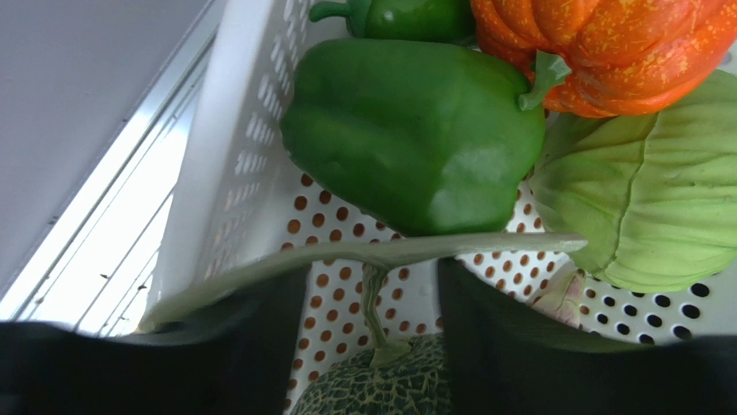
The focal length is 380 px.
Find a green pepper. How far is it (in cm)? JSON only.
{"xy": [410, 134], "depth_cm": 11.9}
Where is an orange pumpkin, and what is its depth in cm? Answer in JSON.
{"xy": [641, 48], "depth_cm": 9.9}
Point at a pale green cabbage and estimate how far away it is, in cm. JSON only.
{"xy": [633, 182], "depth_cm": 13.7}
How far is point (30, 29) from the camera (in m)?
0.172
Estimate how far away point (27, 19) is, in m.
0.172
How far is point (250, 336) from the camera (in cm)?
7.9
